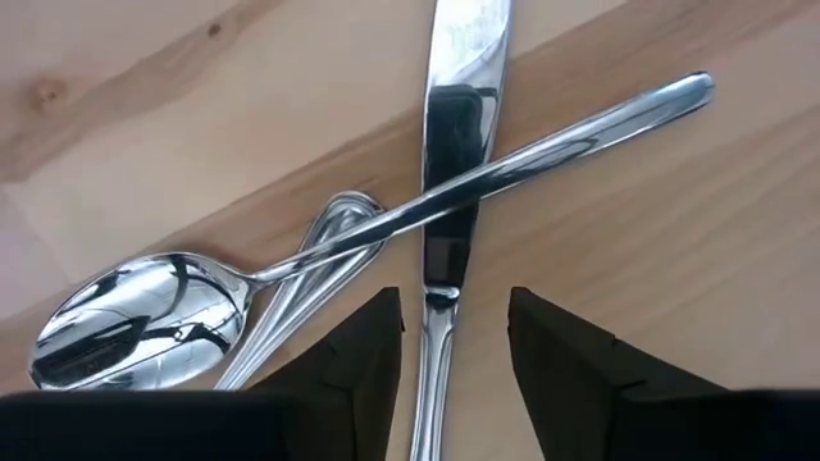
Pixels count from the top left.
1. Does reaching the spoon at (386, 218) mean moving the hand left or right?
Left, no doubt.
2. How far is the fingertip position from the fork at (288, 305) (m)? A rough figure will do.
roughly 0.05 m
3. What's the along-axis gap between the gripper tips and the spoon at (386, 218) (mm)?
Close to 21 mm.
